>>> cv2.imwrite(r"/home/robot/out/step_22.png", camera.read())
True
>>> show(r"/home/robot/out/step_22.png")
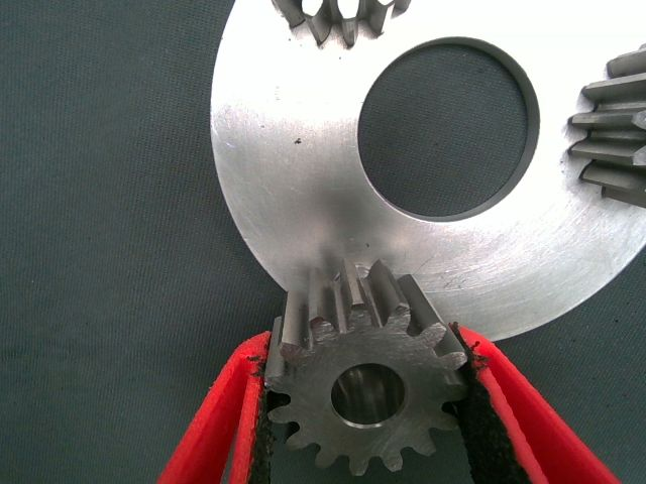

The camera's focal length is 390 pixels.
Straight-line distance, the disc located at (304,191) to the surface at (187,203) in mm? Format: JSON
{"value_mm": 41}
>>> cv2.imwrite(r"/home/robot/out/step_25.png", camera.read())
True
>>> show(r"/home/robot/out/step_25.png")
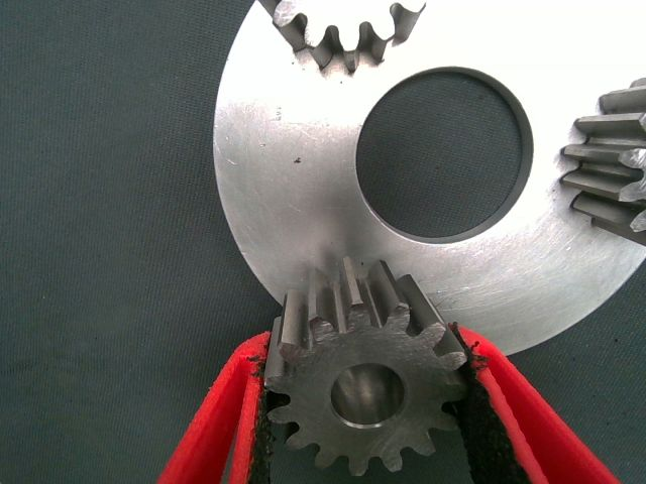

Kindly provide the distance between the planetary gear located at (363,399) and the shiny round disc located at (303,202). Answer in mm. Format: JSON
{"value_mm": 60}
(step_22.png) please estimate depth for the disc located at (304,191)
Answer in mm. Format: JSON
{"value_mm": 116}
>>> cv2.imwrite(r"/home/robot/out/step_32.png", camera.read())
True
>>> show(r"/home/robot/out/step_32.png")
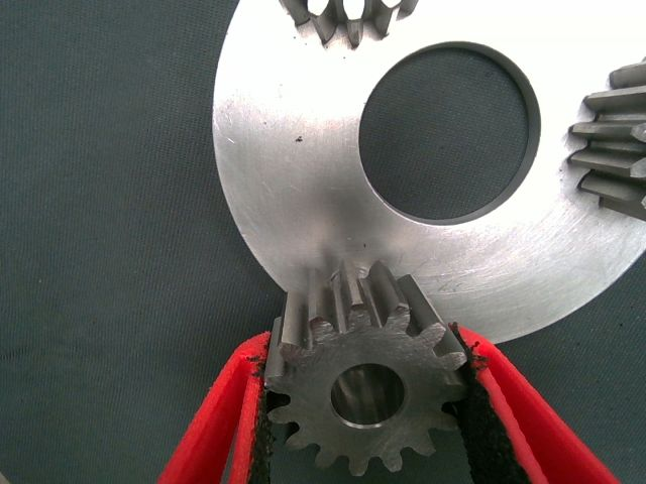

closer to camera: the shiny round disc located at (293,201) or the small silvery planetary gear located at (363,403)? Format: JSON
{"value": "small silvery planetary gear"}
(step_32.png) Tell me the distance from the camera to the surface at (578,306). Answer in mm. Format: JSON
{"value_mm": 121}
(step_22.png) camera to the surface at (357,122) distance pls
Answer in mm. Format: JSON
{"value_mm": 110}
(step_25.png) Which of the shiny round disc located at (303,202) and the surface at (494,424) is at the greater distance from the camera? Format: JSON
{"value": "shiny round disc located at (303,202)"}
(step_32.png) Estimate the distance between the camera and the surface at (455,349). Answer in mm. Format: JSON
{"value_mm": 76}
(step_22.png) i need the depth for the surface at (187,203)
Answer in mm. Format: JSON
{"value_mm": 127}
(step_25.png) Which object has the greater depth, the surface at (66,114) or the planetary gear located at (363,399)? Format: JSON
{"value": "surface at (66,114)"}
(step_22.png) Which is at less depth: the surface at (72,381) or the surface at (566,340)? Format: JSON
{"value": "surface at (566,340)"}
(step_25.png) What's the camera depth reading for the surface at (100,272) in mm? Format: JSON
{"value_mm": 139}
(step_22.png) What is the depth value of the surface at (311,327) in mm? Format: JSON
{"value_mm": 75}
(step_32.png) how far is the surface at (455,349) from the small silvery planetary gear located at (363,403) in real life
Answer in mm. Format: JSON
{"value_mm": 23}
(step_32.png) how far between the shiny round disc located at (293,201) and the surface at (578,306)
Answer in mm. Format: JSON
{"value_mm": 95}
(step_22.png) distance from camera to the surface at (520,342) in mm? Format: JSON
{"value_mm": 132}
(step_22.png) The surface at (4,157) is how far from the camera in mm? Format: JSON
{"value_mm": 128}
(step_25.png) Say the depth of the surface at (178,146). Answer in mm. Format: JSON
{"value_mm": 122}
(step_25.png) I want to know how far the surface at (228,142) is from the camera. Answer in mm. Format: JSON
{"value_mm": 114}
